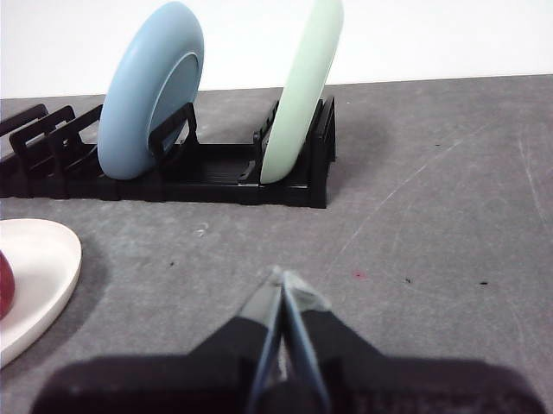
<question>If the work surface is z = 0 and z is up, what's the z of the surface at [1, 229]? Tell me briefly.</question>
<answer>Its height is 2.5 centimeters.</answer>
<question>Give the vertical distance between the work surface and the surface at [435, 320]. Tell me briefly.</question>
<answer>Its height is 0.0 centimeters.</answer>
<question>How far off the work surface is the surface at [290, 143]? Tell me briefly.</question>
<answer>Its height is 8.3 centimeters.</answer>
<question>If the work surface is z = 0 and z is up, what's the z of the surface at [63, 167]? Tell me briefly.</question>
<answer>Its height is 3.5 centimeters.</answer>
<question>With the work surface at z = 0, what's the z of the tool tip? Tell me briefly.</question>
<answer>The drop is 12.3 centimeters.</answer>
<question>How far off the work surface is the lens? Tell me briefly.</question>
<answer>It's 21.7 centimeters up.</answer>
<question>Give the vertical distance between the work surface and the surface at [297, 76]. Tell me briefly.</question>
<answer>Its height is 13.8 centimeters.</answer>
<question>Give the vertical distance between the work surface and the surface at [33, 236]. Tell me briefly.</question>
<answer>It's 1.9 centimeters up.</answer>
